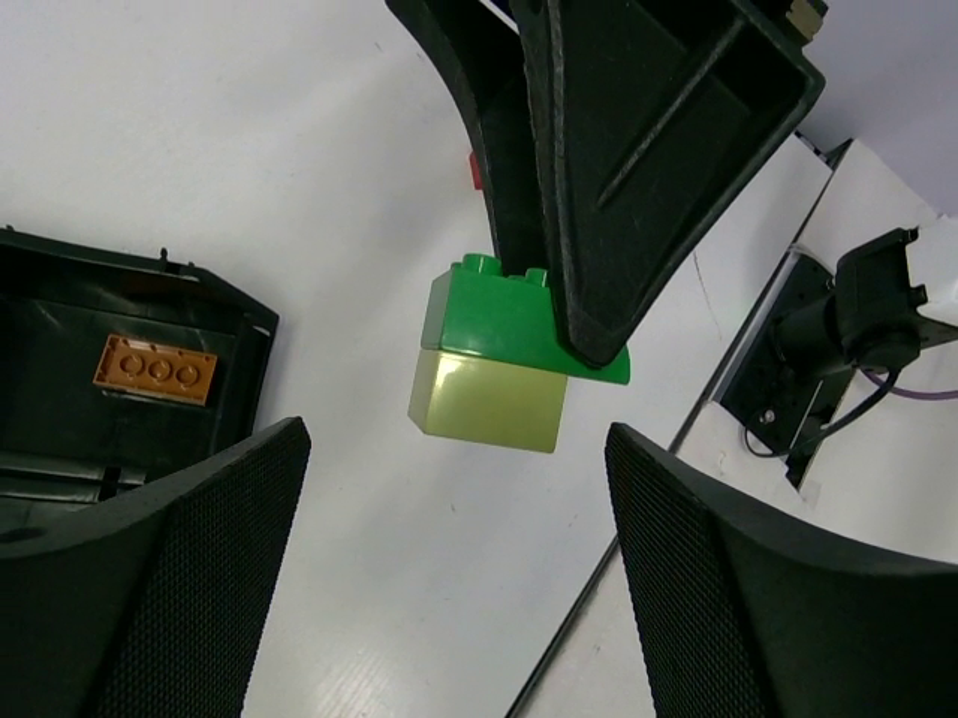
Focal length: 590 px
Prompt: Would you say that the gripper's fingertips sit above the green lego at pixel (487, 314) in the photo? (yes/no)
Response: No.

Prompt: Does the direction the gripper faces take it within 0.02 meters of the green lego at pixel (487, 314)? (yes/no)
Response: No

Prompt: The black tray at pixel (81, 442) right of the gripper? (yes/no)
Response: No

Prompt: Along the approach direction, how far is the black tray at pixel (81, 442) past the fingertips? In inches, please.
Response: The approach depth from the fingertips to the black tray at pixel (81, 442) is about 3.8 inches.

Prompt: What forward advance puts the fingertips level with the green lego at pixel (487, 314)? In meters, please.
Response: Depth-wise, along the approach, the green lego at pixel (487, 314) lies in front of the fingers by 0.009 meters.

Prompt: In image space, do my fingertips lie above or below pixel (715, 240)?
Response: In the picture, the fingertips are below pixel (715, 240).

